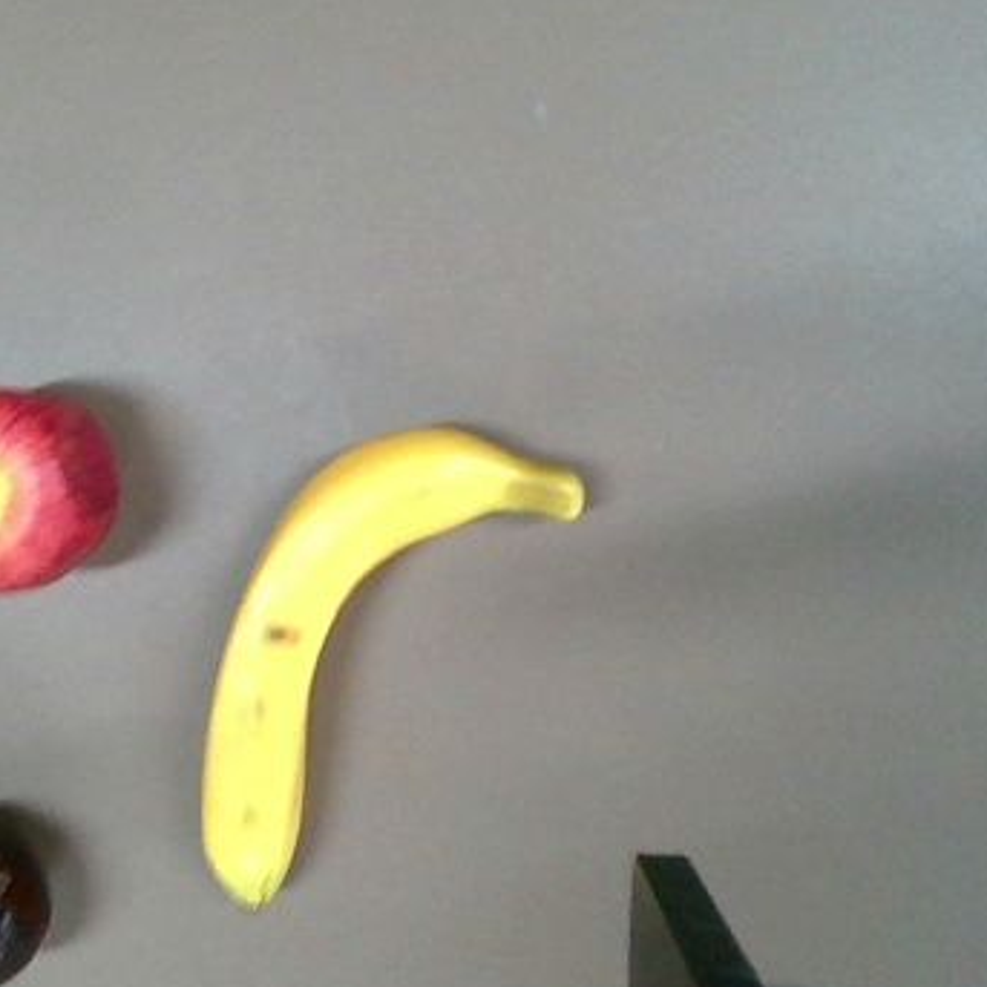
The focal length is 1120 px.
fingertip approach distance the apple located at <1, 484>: 0.19 metres
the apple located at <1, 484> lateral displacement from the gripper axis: 0.11 metres left
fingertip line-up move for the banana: 0.02 metres right, 0.04 metres up
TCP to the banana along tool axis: 0.21 metres
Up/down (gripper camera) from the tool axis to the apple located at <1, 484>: Up
